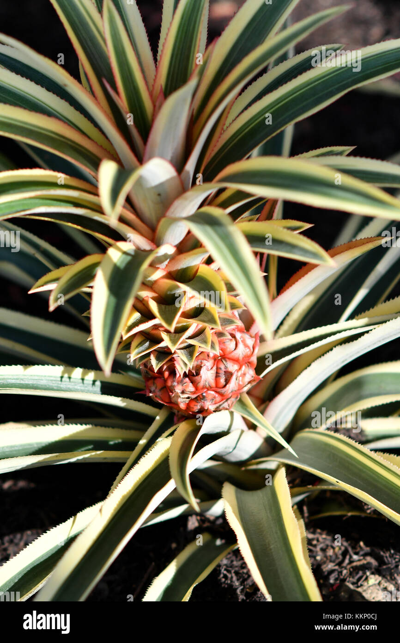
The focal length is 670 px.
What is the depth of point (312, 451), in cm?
59.1
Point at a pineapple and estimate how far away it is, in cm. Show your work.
Position in the image: (206, 374)
Edges: (152, 396), (256, 352)
Size in pixels = √((256 - 152)² + (396 - 352)²) = 113 px
True size ≈ 9.1 cm
Distance = focal length · true size / size in pixels = 670 · 9.1 / 113 = 54.0 cm
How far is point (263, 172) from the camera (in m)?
0.403
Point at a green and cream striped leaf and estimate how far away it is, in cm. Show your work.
Position in the image: (126, 516)
Edges: (35, 599), (239, 429)
Size in pixels = √((239 - 35)² + (599 - 429)²) = 266 px
True size ≈ 19.7 cm
Distance = focal length · true size / size in pixels = 670 · 19.7 / 266 = 49.6 cm
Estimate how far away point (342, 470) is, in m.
0.560
